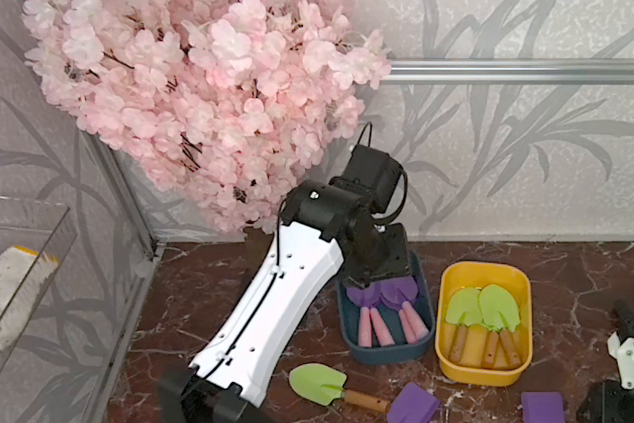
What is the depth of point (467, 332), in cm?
107.0
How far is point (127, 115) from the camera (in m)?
0.692
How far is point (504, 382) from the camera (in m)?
1.005
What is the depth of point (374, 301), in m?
1.113
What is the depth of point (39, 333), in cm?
92.2
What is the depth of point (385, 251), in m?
0.738
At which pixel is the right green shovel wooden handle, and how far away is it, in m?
(506, 304), 1.112 m
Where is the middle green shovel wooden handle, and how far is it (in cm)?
(487, 298), 111.8 cm
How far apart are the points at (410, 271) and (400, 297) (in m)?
0.360
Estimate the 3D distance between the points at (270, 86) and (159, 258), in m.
0.647
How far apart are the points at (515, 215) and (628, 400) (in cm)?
62.3
